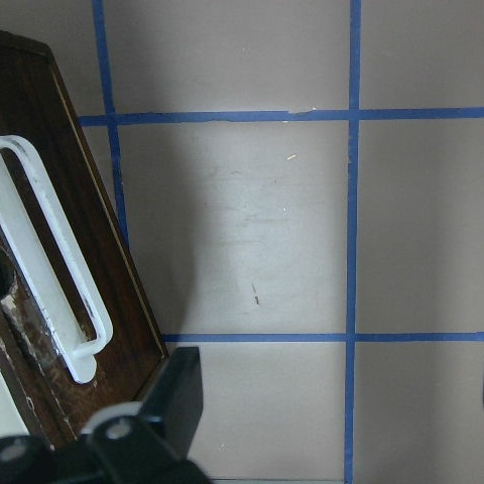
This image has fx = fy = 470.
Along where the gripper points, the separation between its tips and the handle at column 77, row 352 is 0.168 m.
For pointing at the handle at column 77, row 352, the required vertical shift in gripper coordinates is down.
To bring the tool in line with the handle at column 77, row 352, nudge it left.
